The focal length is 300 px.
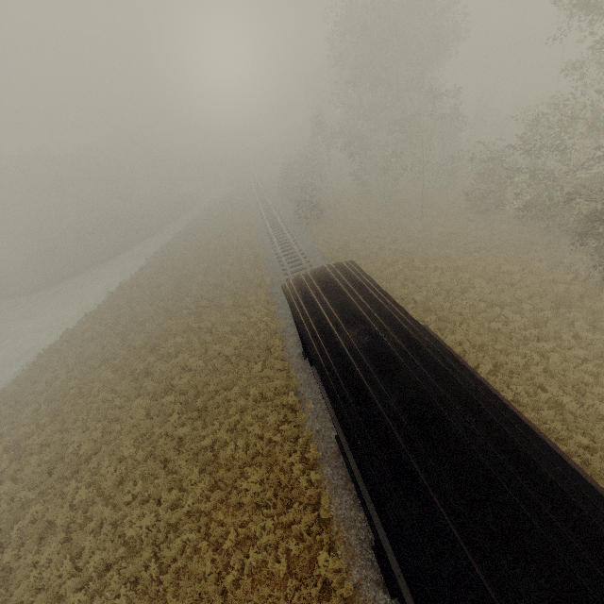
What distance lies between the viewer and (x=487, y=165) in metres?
23.9

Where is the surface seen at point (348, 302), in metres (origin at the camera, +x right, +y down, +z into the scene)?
(1.65, 0.02, 10.69)

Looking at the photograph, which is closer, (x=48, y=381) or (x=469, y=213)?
(x=48, y=381)

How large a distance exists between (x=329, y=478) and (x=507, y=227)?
22267mm

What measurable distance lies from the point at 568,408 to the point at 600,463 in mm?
2201

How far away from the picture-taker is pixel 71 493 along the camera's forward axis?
13562 mm

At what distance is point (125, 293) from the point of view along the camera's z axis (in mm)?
31891

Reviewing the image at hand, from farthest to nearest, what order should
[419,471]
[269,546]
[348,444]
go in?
[269,546], [348,444], [419,471]

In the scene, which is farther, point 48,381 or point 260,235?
point 260,235

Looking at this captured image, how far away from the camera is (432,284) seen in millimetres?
19281

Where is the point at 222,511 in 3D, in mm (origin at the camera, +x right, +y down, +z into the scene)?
(-2993, 7847, 11336)

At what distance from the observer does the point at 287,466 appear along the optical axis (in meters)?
12.1

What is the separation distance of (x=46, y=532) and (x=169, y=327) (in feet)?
44.3

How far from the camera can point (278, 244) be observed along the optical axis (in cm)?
3105

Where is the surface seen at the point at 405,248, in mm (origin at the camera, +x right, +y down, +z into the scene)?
(8325, -4295, 24328)

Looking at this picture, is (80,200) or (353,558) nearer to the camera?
(353,558)

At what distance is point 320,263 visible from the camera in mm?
25547

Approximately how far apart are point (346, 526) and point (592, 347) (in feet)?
40.9

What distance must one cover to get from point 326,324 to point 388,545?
20.0ft

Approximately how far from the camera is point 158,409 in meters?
16.7

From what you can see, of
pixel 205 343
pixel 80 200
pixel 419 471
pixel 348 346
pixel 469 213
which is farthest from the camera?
pixel 80 200
